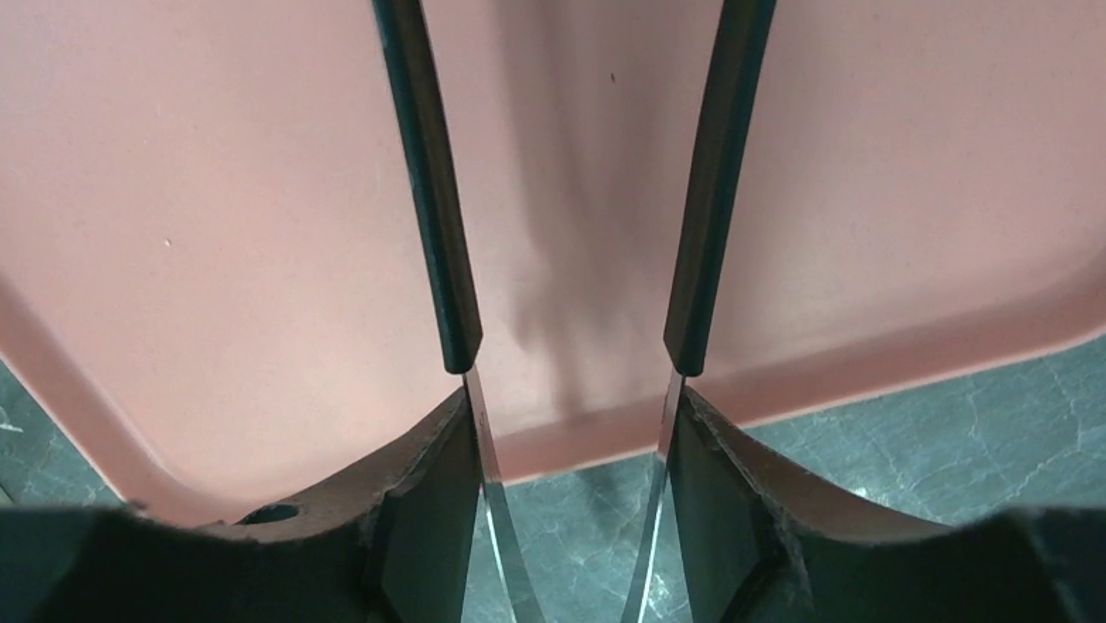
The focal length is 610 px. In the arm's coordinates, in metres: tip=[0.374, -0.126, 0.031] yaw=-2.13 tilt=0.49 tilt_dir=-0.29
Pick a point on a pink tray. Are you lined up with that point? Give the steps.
Pink tray: pixel (958, 228)
Where the gripper would land: (586, 362)
Gap right in the image ≈ 0.086 m
Gap up in the image ≈ 0.041 m
Image right, in the arm's axes = (cos(yaw), sin(yaw)) = (cos(-2.13), sin(-2.13)) = (-0.531, -0.848)
Image up, in the arm's axes = (-sin(yaw), cos(yaw)) = (0.848, -0.531)
Move = gap right · image right + gap up · image up = 0.086 · (-0.531, -0.848) + 0.041 · (0.848, -0.531) = (-0.011, -0.095) m
Target = tip + move = (0.374, -0.126) + (-0.011, -0.095) = (0.363, -0.221) m
Length of the move = √((-0.011)² + (-0.095)²) = 0.096 m
Lined up (within 0.02 m)? 0.096 ≥ 0.02, so no
